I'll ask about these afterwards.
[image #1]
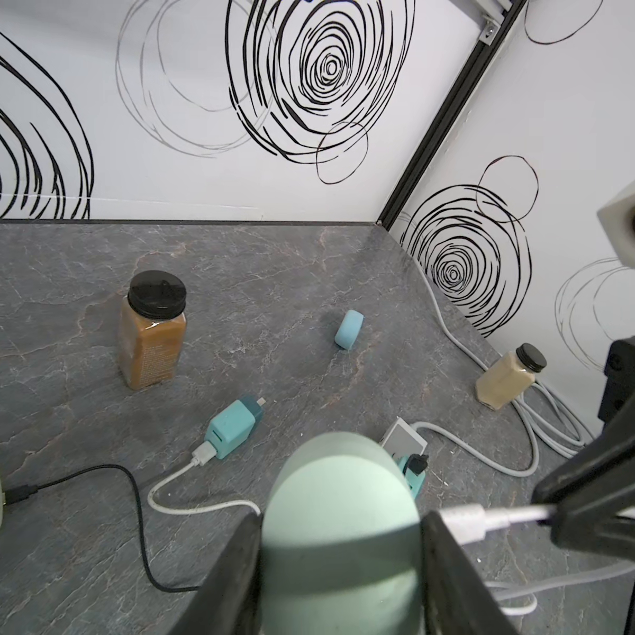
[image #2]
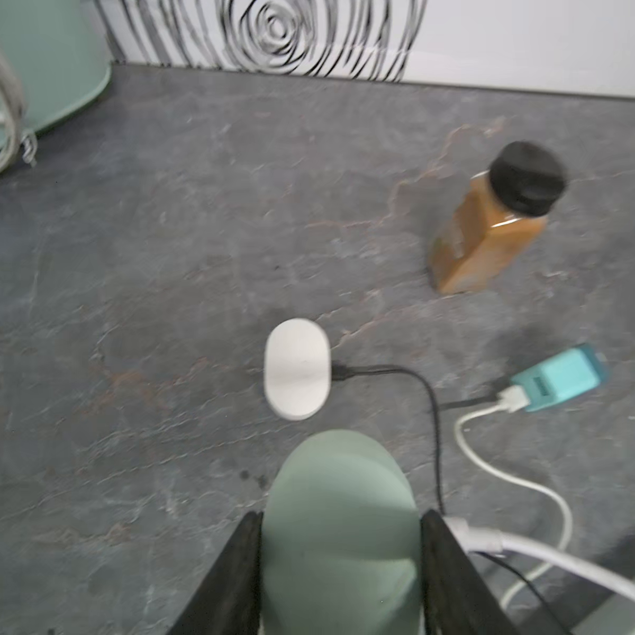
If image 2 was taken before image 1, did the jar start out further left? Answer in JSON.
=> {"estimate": "no"}
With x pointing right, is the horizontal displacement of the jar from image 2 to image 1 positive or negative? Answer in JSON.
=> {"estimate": "negative"}
